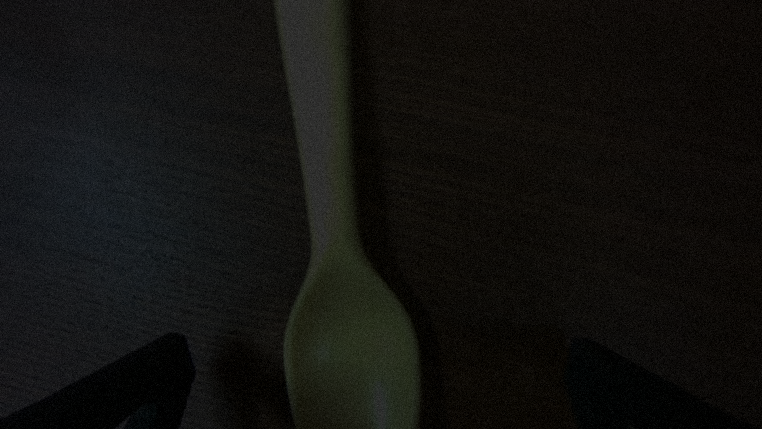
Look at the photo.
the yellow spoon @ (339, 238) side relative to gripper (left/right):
Left.
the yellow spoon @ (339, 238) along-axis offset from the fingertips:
0.020 metres.
